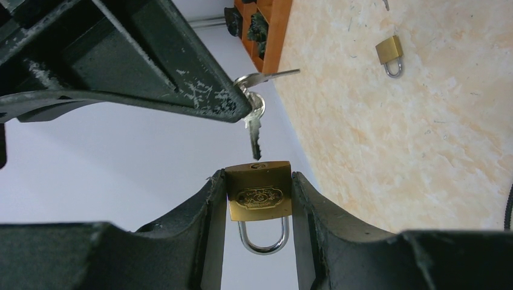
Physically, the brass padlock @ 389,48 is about 2.3 inches in length.
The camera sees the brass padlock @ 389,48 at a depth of 15.1 inches.
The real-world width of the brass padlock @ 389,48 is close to 1.3 inches.
